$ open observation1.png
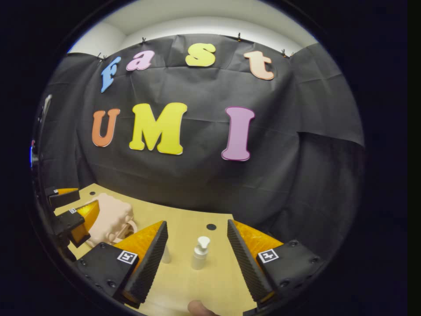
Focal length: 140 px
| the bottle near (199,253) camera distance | 33.5 centimetres |
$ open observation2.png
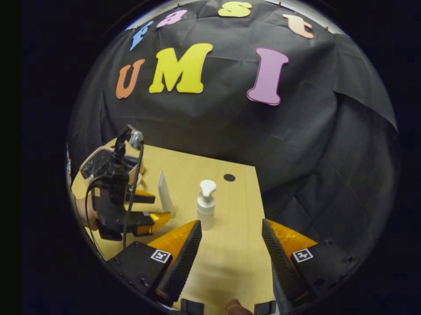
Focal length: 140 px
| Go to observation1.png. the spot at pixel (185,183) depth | 80.1 centimetres |
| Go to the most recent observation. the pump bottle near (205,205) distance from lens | 33.3 centimetres |
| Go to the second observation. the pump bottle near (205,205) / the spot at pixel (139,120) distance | 73.7 centimetres |
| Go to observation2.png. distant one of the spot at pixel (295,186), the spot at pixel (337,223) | the spot at pixel (295,186) |
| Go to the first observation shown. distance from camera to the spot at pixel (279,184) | 80.4 centimetres |
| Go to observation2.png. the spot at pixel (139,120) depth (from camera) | 78.4 centimetres |
